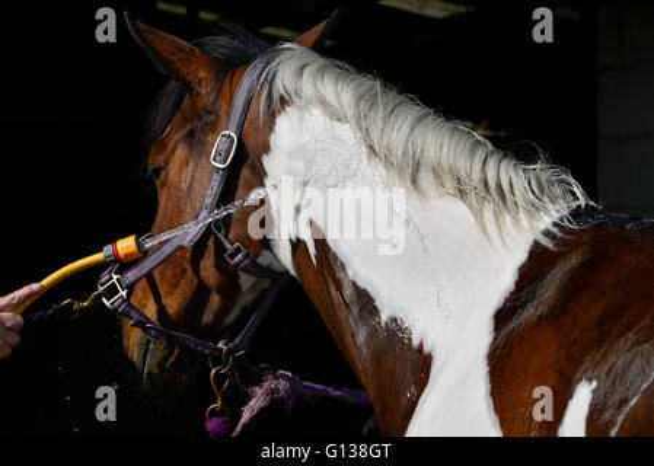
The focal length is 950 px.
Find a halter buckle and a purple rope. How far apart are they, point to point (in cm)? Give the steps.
Halter buckle: at (220, 153), depth: about 154.8 cm
Purple rope: at (292, 393), depth: about 174.9 cm
Gap in the image plane: about 44.0 cm
Depth gap = 174.9 - 154.8 = 20.1 cm
Total distance = sqrt(gap in the image plane^2 + depth gap^2) = sqrt(44.0^2 + 20.1^2) = 48.4 cm
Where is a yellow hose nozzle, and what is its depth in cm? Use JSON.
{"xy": [76, 267], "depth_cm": 164.6}
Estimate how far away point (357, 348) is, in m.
1.490
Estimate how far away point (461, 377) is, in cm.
133.2
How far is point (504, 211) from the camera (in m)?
1.395
